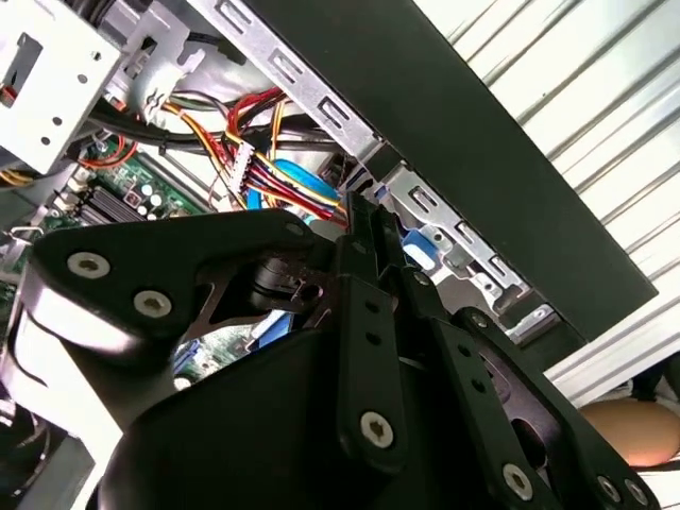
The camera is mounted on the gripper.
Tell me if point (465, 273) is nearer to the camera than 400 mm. yes
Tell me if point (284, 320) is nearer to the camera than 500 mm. yes
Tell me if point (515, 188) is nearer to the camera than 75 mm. no
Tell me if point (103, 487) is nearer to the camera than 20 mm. no
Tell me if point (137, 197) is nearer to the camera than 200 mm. no
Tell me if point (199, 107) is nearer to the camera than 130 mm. no
